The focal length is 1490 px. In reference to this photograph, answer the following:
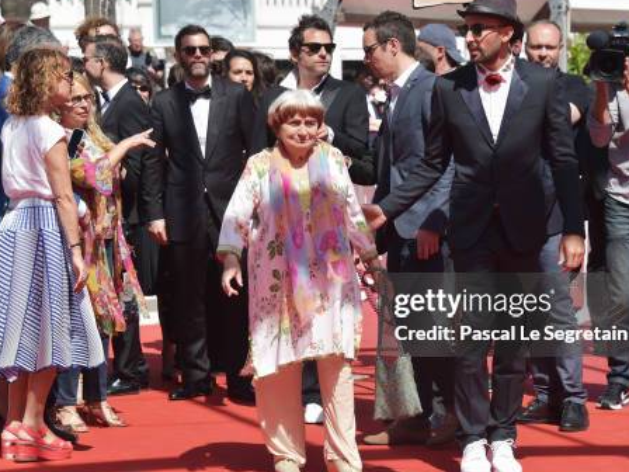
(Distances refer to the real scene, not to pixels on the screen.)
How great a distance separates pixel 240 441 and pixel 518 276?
1659 millimetres

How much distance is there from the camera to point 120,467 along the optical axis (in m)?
6.63

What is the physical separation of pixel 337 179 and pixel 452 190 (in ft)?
1.76

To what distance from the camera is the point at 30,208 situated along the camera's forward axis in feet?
21.9

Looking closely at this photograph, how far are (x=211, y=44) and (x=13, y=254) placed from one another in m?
3.15

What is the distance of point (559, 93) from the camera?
6.52 m

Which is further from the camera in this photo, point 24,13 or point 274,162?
point 24,13

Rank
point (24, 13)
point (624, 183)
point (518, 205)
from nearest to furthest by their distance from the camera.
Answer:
point (518, 205), point (624, 183), point (24, 13)

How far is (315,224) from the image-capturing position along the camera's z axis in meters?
6.36

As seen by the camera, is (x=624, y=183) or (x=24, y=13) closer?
(x=624, y=183)

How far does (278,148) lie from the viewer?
649cm

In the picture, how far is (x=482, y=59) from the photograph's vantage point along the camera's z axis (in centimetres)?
649

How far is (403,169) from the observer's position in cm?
709

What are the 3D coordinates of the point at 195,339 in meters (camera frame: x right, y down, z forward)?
(-0.67, 0.58, 8.42)

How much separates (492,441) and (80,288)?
196 centimetres

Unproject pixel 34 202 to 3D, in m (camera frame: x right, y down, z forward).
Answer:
(-1.26, -0.15, 6.67)

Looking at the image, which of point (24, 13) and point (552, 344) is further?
point (24, 13)

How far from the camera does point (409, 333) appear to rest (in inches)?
282

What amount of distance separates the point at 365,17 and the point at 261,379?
9.56m

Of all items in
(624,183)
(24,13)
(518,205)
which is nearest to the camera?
(518,205)

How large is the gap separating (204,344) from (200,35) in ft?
5.73

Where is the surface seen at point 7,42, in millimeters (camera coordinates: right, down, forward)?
(-1504, -946, 7269)

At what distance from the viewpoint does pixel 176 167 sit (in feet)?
27.5
